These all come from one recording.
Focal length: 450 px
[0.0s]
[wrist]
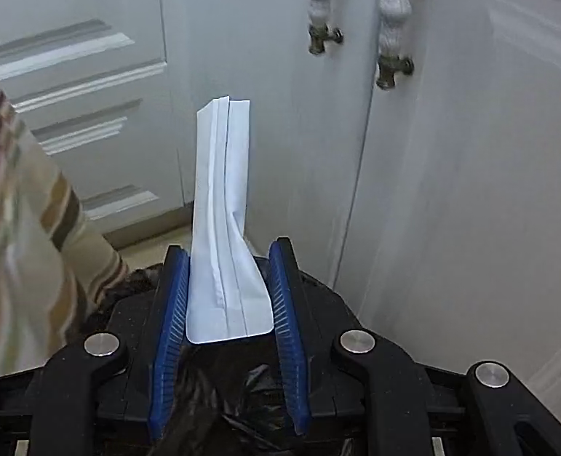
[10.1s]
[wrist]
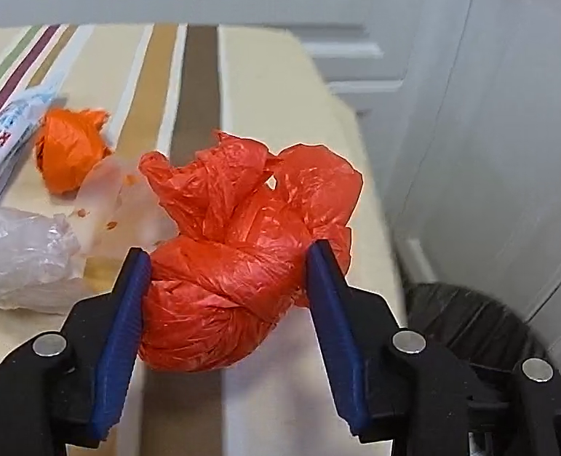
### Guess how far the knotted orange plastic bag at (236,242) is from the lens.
12.9 cm

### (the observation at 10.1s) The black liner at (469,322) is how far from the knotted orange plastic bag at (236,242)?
44.2 cm

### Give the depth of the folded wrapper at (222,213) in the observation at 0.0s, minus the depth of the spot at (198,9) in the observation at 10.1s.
-38.3 cm

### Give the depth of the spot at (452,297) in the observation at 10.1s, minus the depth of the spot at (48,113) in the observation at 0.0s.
-11.2 cm

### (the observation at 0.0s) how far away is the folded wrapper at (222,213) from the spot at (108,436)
7.4 cm

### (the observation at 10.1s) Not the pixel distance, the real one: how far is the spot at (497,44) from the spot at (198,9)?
39.8 cm

